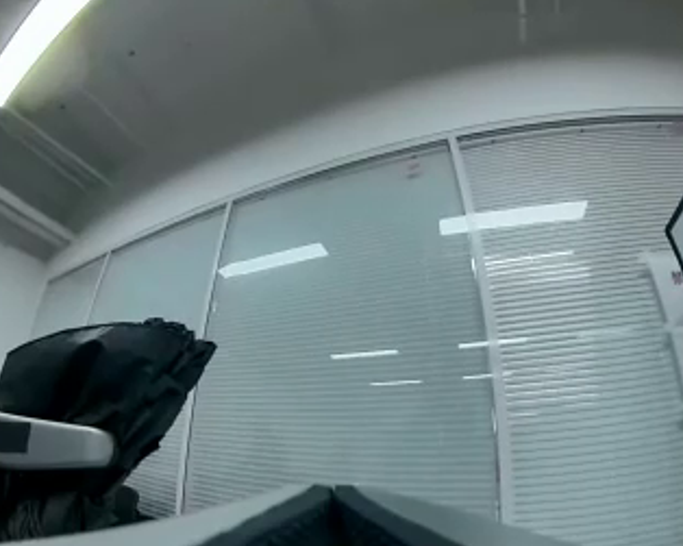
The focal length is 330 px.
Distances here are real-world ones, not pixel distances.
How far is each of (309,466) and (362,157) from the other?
4.227 ft

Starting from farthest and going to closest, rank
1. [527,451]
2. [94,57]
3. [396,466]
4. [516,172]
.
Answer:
[94,57] > [516,172] > [396,466] > [527,451]

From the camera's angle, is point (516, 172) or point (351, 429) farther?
point (516, 172)

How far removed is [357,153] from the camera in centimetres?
152.3

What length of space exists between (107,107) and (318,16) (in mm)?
2019

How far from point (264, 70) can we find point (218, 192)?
3.983 ft

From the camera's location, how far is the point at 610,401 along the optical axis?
707 mm

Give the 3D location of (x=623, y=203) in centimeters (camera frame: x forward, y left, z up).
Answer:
(96.9, -99.5, 27.7)

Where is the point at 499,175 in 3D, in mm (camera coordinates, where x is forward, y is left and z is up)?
(1208, -609, 391)

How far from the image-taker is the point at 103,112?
2557mm

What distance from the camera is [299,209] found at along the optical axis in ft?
4.908

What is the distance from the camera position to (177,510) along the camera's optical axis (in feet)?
3.181

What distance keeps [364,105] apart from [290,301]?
119.4 centimetres

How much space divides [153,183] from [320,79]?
4.756 feet

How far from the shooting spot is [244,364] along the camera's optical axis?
118.4 cm

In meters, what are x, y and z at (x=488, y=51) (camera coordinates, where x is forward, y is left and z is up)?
(1.654, -0.830, 1.288)

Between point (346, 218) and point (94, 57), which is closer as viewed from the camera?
point (346, 218)

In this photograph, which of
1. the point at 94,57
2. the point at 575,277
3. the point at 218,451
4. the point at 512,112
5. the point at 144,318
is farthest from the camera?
the point at 94,57

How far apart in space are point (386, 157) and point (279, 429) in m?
1.212

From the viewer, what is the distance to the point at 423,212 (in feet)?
4.061

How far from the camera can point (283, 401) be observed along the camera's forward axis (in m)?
1.050

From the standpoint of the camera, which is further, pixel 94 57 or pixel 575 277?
pixel 94 57

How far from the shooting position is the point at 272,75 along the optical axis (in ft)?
7.826
